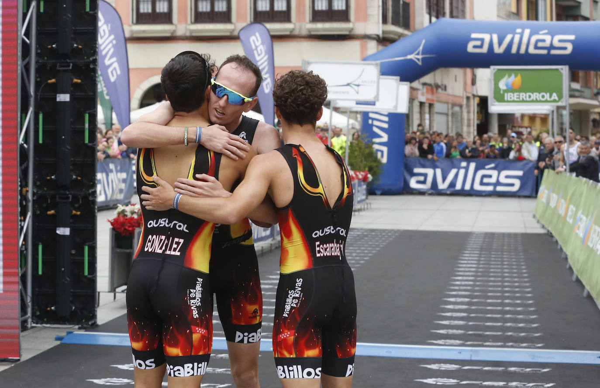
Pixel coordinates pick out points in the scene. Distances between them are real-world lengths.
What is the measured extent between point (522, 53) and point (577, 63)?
4.11ft

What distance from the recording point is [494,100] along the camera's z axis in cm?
1800

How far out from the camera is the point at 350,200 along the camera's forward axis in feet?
11.2

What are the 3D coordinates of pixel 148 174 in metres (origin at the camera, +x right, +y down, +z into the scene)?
(-0.64, -0.08, 3.31)

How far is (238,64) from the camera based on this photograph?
11.1 ft

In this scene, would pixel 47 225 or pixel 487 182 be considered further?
pixel 487 182

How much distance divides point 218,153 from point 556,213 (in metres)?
11.8

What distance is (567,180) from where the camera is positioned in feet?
43.6

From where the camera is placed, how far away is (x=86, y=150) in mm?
6812

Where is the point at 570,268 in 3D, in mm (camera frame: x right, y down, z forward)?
(3733, 1023, 10828)

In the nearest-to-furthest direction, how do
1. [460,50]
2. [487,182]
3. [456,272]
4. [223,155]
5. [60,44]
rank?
[223,155], [60,44], [456,272], [460,50], [487,182]

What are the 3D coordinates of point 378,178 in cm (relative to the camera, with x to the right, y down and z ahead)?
(224, -44, 2242)

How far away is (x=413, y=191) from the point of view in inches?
958

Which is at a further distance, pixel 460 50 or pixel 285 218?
pixel 460 50

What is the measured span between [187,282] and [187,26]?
29.3 metres

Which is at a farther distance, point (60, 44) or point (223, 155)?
point (60, 44)

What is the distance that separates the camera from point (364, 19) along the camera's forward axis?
3022 cm

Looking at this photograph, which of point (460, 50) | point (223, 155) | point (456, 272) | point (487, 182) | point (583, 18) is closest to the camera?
point (223, 155)

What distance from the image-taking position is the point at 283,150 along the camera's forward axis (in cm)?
328

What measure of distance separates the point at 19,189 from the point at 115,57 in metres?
5.84

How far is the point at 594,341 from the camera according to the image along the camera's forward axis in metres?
6.60

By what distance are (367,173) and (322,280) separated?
16049 millimetres

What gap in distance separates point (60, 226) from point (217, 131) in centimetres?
399
